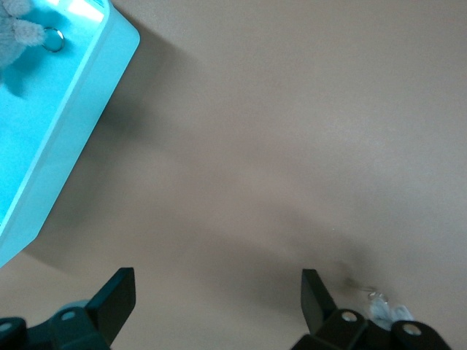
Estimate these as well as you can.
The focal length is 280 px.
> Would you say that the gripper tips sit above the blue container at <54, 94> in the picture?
no
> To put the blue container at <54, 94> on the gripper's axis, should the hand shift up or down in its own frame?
up
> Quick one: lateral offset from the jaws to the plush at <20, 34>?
20 centimeters left
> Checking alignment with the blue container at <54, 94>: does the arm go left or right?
left
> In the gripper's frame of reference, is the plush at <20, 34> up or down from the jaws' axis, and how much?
19 centimeters up
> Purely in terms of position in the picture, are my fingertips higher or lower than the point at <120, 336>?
higher
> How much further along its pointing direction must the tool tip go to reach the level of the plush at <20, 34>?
~12 centimeters
